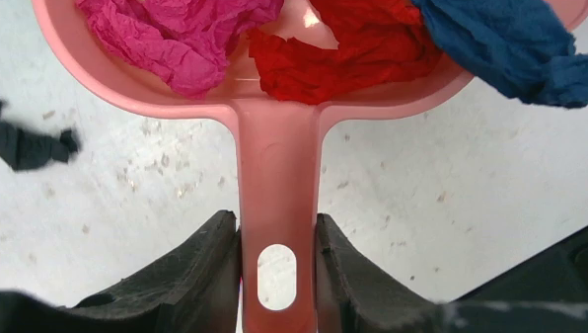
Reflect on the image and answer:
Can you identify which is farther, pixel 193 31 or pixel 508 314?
pixel 193 31

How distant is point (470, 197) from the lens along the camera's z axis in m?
0.412

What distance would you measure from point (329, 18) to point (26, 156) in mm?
358

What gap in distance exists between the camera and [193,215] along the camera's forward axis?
401 millimetres

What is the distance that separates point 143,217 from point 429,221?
273mm

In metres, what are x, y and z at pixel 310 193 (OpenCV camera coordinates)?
(0.005, 0.008, 0.132)

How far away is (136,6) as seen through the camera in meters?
0.136

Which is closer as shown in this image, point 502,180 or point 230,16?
point 230,16

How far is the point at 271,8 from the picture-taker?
135 mm

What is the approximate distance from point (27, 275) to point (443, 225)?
40.2 cm

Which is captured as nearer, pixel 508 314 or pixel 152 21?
pixel 508 314

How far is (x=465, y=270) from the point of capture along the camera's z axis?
0.419 m

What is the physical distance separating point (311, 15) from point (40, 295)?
1.309 ft

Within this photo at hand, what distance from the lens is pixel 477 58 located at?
11.7 centimetres

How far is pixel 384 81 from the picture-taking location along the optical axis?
0.462 ft

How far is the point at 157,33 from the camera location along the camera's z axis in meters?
0.133

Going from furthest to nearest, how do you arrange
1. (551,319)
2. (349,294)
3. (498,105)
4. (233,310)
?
(498,105)
(233,310)
(349,294)
(551,319)

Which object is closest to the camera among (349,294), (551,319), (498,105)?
(551,319)

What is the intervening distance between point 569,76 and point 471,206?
33.1 centimetres

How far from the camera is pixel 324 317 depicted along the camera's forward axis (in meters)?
0.093

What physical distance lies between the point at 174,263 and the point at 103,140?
1.098 feet

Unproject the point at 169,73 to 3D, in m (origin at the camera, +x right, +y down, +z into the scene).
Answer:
(-0.039, -0.029, 0.135)

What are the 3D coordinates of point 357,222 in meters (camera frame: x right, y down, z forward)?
(0.061, 0.054, 0.409)
